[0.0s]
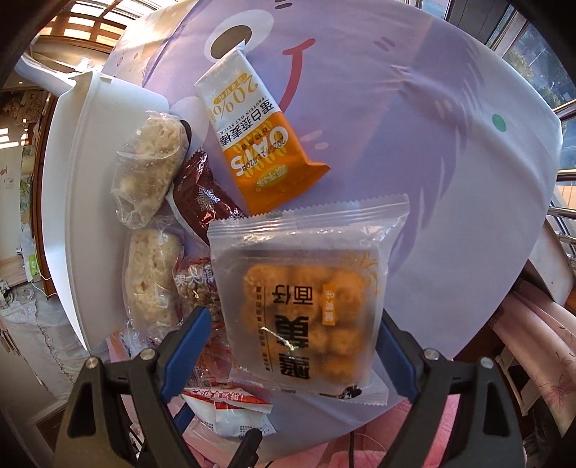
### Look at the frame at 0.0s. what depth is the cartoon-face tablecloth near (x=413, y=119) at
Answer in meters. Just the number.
0.090

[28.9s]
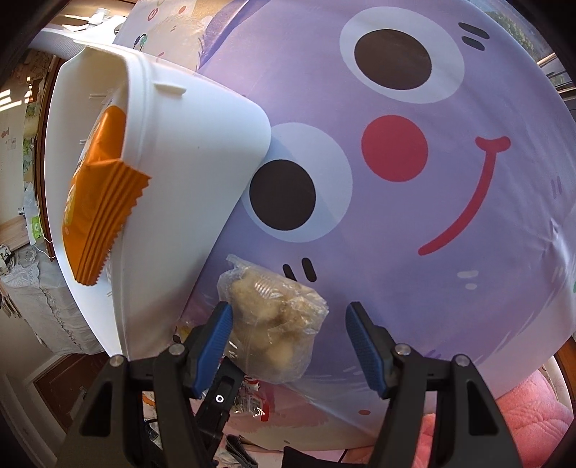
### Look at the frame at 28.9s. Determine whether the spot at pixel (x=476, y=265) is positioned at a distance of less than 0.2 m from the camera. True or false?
true

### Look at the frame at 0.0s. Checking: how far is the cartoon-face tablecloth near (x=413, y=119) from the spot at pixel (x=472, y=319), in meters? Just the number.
0.126

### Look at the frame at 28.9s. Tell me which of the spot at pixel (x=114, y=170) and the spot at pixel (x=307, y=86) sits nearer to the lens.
spot at pixel (x=114, y=170)

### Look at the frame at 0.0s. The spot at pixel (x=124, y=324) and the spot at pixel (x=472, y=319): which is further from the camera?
spot at pixel (x=124, y=324)

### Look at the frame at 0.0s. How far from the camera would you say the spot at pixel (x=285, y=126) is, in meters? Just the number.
0.096

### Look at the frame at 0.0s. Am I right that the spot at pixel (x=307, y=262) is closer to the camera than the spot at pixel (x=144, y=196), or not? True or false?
true

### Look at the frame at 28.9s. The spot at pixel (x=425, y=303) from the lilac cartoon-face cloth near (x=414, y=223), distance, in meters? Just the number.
0.049

